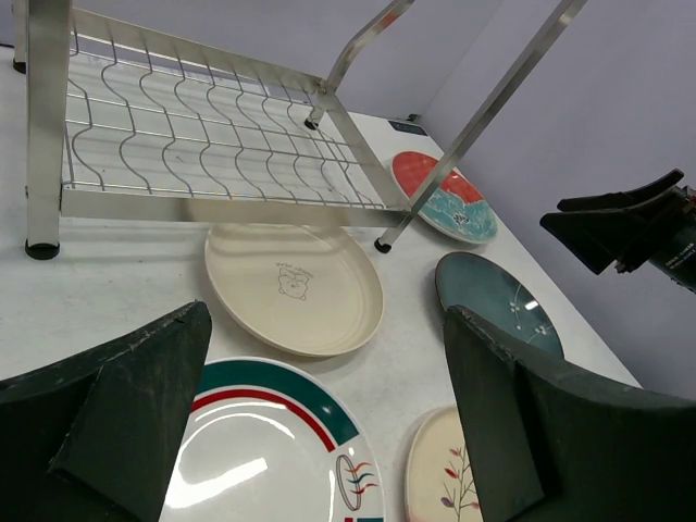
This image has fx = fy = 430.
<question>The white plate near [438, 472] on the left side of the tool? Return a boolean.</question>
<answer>false</answer>
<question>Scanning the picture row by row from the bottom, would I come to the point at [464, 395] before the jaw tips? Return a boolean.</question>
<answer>True.</answer>
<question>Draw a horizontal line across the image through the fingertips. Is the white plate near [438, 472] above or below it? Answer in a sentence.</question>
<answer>The white plate near [438, 472] appears below the fingertips in the image.</answer>
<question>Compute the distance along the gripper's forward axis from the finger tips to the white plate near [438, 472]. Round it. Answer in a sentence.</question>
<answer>Looking down the gripper's axis, the fingertips are behind the white plate near [438, 472] by 0.02 m.</answer>
